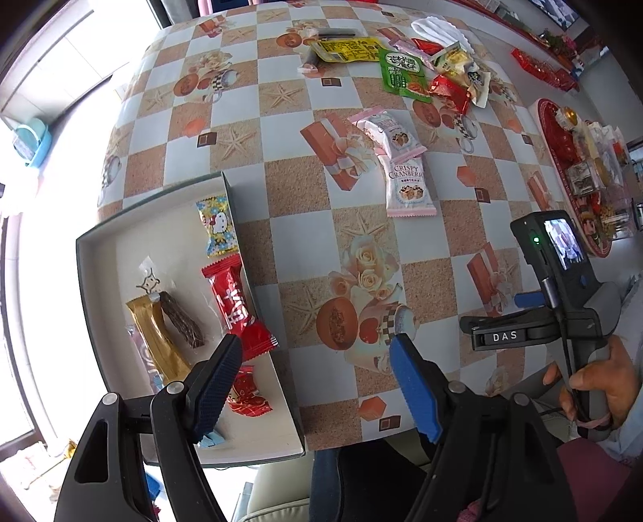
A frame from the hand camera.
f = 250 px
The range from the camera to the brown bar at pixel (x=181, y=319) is 213 mm.
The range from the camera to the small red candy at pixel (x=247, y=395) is 210 mm.
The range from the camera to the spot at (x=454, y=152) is 256 mm.
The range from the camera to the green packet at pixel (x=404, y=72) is 252 mm.
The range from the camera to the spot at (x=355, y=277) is 242 mm.
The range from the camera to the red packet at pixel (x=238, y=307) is 193 mm.
